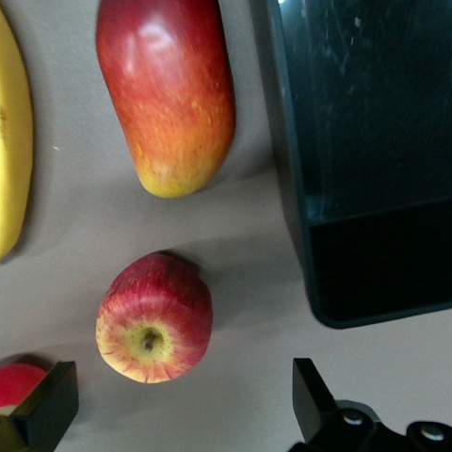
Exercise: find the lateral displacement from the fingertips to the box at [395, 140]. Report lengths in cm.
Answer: Right 12.3 centimetres
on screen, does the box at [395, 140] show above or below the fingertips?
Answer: Above
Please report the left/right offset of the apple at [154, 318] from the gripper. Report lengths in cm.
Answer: Left 1.9 centimetres
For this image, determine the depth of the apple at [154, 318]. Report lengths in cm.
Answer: Approximately 19.4 centimetres
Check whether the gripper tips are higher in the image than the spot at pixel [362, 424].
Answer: Yes
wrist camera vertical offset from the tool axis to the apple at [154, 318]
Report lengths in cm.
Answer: Up 1.3 centimetres
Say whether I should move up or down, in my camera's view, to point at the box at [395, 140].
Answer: Up
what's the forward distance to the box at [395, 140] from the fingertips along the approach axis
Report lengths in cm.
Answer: Approximately 6.7 centimetres
